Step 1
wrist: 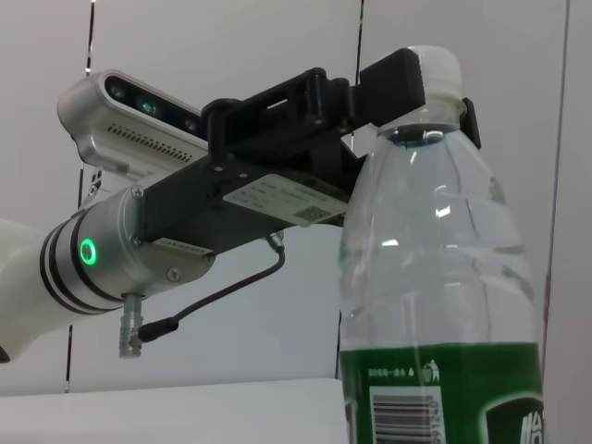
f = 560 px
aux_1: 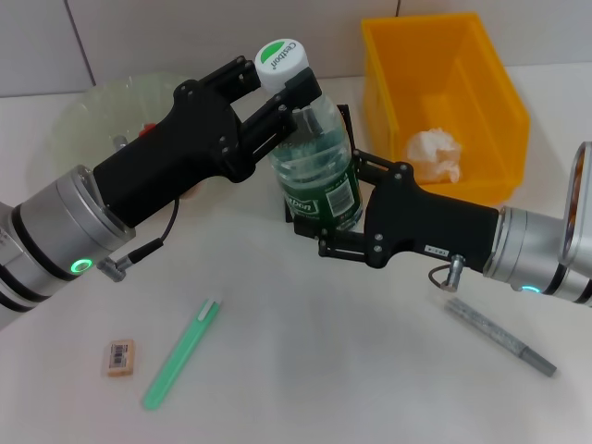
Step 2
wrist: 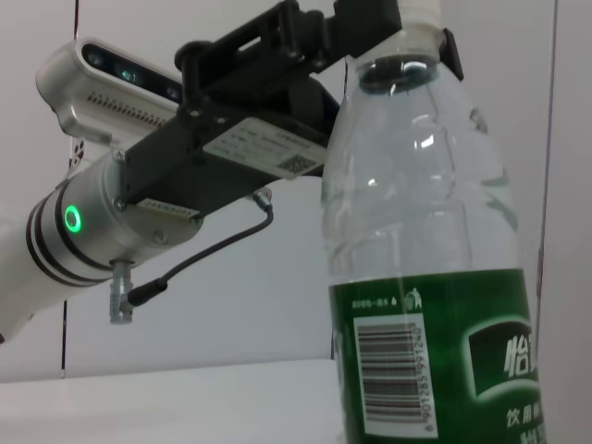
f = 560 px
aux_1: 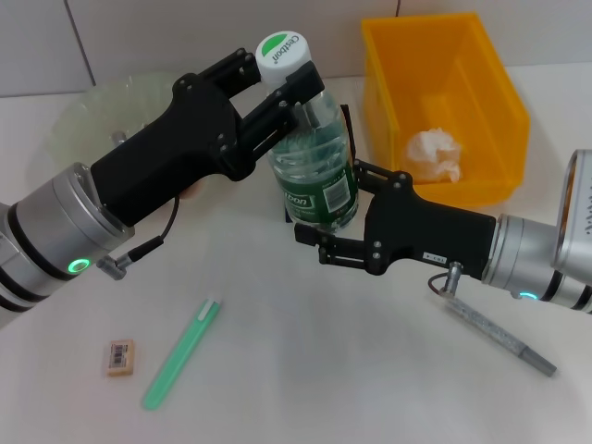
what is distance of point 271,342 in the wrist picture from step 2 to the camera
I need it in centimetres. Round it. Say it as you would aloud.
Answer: eighty-six centimetres
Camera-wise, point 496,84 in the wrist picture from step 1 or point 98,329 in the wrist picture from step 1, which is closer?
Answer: point 496,84 in the wrist picture from step 1
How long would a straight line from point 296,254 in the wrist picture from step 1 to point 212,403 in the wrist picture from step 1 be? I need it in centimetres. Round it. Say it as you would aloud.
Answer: twenty-six centimetres
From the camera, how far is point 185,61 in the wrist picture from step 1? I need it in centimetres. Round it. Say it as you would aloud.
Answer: seventy-eight centimetres
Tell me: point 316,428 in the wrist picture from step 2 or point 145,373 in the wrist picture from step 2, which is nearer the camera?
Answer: point 316,428 in the wrist picture from step 2
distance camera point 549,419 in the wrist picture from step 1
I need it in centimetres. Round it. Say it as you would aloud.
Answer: fifty-four centimetres
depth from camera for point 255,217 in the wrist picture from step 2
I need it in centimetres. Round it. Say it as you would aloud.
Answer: eighty-three centimetres
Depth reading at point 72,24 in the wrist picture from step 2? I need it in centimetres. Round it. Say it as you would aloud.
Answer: seventy-two centimetres
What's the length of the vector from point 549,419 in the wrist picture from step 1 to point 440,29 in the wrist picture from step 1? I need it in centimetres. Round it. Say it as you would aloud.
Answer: forty-seven centimetres
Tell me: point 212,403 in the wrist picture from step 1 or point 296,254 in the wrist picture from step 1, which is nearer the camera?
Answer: point 212,403 in the wrist picture from step 1
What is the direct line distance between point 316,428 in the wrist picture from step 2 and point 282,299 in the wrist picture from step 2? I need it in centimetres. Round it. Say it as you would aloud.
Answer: twenty-nine centimetres
